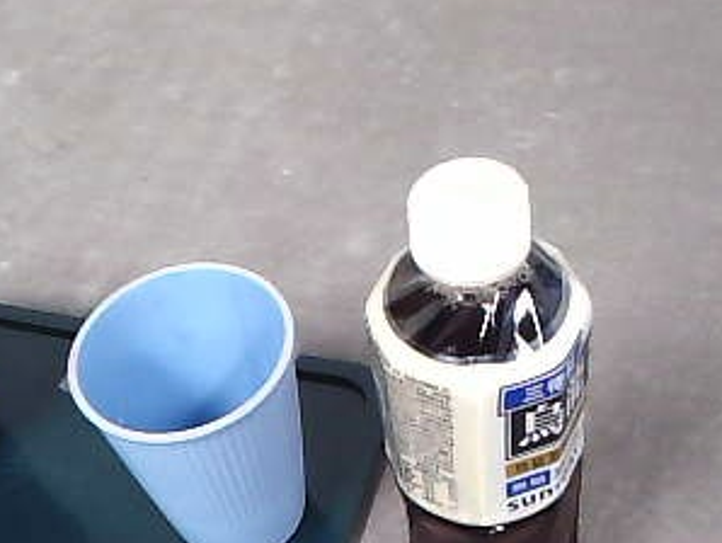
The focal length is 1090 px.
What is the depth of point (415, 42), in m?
0.656
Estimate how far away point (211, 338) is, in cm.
43.6
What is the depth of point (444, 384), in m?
0.291
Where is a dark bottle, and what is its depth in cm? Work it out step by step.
Location: (488, 435)
Endpoints: (384, 407), (585, 407)
Size in the image = 585 - 384 = 201 px
True size ≈ 5.8 cm
Depth = focal length × true size / size in the image = 1090 × 5.8 / 201 = 31.5 cm
